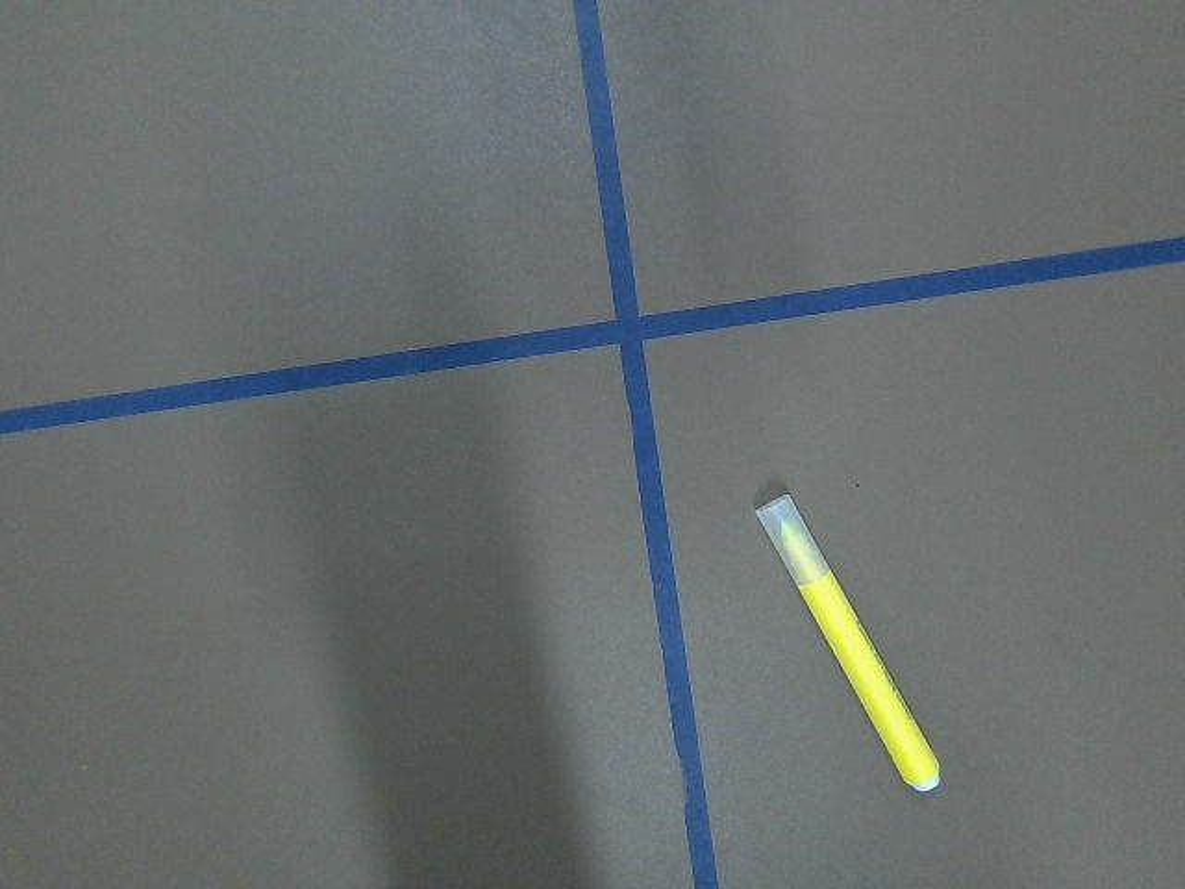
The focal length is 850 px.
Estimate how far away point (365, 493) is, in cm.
37.3
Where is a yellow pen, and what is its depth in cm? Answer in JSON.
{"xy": [895, 723], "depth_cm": 35.7}
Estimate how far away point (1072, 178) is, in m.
0.356
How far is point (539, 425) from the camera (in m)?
0.369
